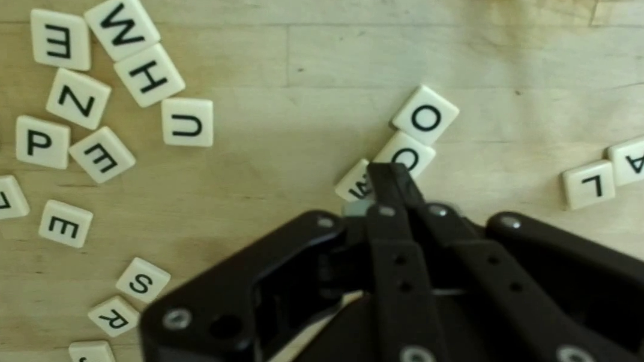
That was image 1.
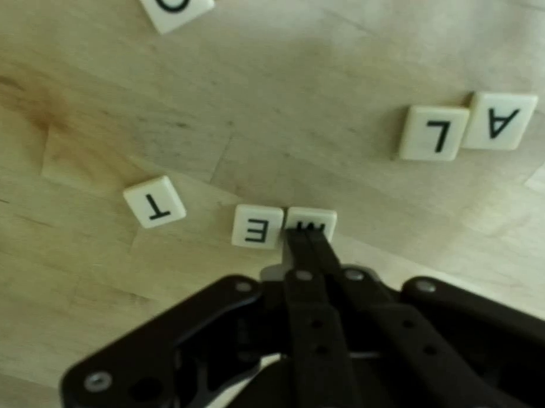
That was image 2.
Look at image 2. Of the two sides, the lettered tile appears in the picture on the right.
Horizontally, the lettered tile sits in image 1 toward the left.
